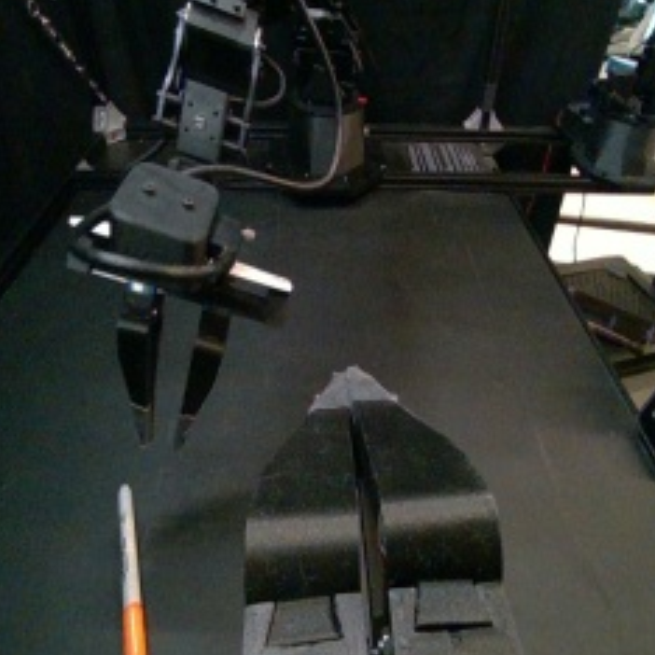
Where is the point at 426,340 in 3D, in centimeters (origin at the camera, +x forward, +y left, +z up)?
(52.0, -11.8, -1.1)

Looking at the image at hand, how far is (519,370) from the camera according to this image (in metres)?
0.490

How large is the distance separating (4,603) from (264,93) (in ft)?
2.478

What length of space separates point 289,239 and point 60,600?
1.420 feet

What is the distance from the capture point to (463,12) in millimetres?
799

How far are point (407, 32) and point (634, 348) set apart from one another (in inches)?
23.48

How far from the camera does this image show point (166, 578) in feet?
1.143

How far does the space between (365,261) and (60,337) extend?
39.0cm

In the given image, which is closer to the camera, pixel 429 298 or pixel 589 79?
pixel 429 298

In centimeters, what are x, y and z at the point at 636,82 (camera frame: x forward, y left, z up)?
(72.4, -52.5, 31.1)

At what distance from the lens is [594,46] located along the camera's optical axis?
2.710 ft

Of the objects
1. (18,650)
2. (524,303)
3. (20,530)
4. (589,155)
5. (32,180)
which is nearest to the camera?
(18,650)

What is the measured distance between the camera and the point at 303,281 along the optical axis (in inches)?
23.17

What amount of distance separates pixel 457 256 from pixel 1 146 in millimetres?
645

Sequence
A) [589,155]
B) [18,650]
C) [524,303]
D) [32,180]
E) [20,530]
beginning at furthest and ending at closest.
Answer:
1. [589,155]
2. [32,180]
3. [524,303]
4. [20,530]
5. [18,650]

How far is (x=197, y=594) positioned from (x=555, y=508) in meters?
0.311

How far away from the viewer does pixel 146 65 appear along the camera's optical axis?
2.803ft

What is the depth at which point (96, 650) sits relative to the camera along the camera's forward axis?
31.7 centimetres

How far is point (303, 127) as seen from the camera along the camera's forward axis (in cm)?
70.4

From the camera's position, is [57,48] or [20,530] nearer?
[20,530]

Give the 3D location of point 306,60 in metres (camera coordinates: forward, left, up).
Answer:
(0.661, 0.032, 0.304)

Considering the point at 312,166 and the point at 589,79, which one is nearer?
the point at 312,166

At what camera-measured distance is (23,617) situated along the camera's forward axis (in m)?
0.331
